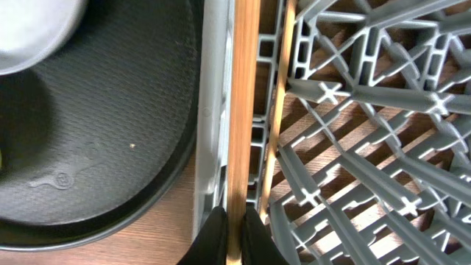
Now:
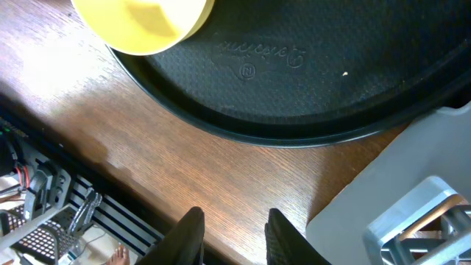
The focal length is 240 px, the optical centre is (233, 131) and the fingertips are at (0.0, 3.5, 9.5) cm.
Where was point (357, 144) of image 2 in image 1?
[175, 189]
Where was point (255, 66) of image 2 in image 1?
[67, 174]
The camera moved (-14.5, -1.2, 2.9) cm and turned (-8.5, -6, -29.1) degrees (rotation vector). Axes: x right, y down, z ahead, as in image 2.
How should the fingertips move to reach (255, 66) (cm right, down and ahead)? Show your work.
In image 1: (67, 174)
Lens distortion: small
Corrected for the turn = (67, 174) rotated by (8.5, 6, 29.1) degrees = (108, 63)
Disparity in x = 108 - 255 = -147 px
Pixels from centre = 108 - 233 = -125 px
Depth = (focal length * move right - pixels from centre * move ahead) / disparity = (240 * (-14.5) - (-125) * 2.9) / (-147) = (-3480 - (-362.5)) / (-147) = -3117.5 / (-147) = 21.2 cm
Right of the camera = (x - centre x) * depth / focal length = (255 - 233) * 21.2 / 240 = 1.9 cm
Down from the camera = (y - centre y) * depth / focal length = (66 - 131) * 21.2 / 240 = -5.7 cm
From the fingertips = (right, down, depth) - fingertips = (1.9, -5.7, 21.2) - (0.0, 3.5, 9.5) = (1.9, -9.2, 11.7) cm
Between the fingers? no
